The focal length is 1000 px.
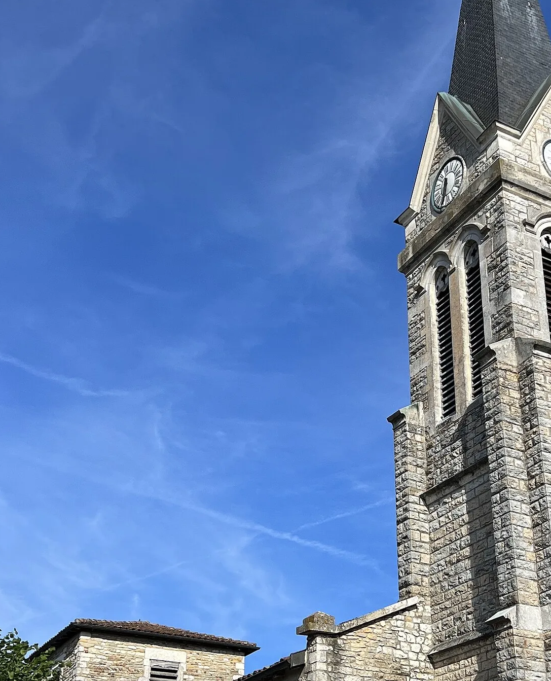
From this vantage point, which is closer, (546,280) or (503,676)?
(503,676)

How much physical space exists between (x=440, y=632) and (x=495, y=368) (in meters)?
5.48

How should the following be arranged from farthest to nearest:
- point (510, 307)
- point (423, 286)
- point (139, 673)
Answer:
point (139, 673) > point (423, 286) > point (510, 307)

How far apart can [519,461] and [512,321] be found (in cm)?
331

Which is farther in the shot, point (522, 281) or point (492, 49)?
point (492, 49)

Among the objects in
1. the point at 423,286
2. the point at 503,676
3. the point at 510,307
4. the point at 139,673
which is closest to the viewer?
the point at 503,676

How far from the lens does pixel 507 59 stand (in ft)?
86.7

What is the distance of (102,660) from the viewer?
31.5m

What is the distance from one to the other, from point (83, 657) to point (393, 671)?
50.0 ft

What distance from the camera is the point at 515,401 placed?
2000cm

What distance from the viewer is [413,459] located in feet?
73.4

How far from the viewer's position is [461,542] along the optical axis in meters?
20.2

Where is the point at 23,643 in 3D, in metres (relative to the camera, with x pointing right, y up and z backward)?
(-5.01, -6.05, -19.99)

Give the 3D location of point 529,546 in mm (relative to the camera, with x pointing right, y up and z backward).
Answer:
(4797, -3887, -18405)

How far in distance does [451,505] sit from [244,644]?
48.9 feet

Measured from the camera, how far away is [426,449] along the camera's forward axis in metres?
22.6

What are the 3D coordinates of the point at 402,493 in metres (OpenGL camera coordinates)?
(2.85, -3.43, -22.17)

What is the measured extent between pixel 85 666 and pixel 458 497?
1583 centimetres

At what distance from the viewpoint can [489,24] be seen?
89.9ft

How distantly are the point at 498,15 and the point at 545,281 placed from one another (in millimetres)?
9056

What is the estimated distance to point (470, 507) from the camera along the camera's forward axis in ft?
66.5

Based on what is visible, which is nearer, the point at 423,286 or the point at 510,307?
the point at 510,307

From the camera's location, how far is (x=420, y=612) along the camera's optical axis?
20308mm
